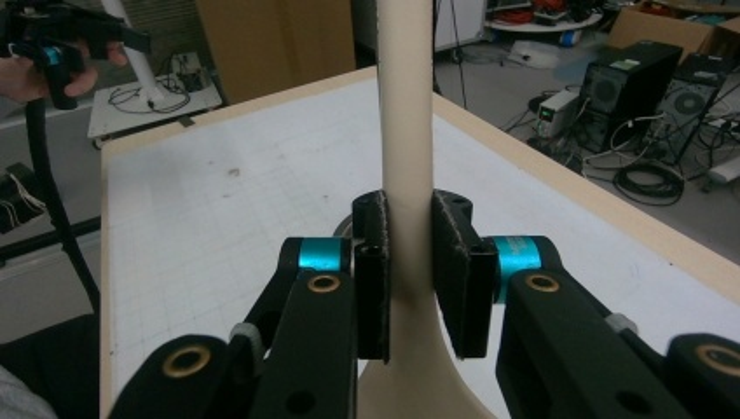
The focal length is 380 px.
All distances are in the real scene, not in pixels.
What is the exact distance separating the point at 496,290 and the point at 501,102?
2.153 m

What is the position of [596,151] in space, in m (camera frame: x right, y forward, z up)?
(0.943, 1.573, 0.240)

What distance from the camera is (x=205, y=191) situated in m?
0.521

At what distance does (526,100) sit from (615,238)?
182.1 cm

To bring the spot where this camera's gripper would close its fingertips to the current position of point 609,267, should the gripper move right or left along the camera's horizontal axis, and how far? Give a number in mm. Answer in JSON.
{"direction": "right", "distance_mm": 228}

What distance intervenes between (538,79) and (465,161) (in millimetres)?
1995

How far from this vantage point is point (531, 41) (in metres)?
2.541

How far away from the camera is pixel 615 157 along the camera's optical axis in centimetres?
155.3

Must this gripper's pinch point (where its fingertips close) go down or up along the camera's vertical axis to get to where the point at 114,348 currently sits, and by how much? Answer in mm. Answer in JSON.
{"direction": "down", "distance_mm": 122}

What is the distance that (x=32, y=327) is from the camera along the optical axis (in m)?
1.160

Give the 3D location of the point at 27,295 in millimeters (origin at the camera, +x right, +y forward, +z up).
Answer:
(-1140, 1254, -291)

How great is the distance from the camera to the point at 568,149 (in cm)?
157.5

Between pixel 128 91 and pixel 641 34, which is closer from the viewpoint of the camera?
pixel 641 34

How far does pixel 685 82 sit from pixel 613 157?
0.342m

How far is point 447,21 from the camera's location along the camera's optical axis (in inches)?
90.79

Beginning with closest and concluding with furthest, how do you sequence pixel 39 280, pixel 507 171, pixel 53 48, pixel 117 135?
1. pixel 53 48
2. pixel 507 171
3. pixel 39 280
4. pixel 117 135

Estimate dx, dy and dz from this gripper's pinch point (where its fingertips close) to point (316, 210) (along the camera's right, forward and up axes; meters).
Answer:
(-0.075, 0.359, 0.004)

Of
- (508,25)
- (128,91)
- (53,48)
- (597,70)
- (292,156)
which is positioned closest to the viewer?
(53,48)

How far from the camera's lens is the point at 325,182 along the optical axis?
20.25 inches

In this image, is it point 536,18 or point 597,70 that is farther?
point 536,18

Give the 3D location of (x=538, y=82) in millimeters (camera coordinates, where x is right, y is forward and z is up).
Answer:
(969, 2172, 723)

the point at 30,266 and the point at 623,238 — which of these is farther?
the point at 30,266

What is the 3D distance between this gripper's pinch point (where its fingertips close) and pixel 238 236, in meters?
0.372

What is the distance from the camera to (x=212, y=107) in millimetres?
2057

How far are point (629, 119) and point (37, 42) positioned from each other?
178.7 centimetres

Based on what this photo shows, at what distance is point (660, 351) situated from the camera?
12.10 inches

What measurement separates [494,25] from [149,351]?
2780 millimetres
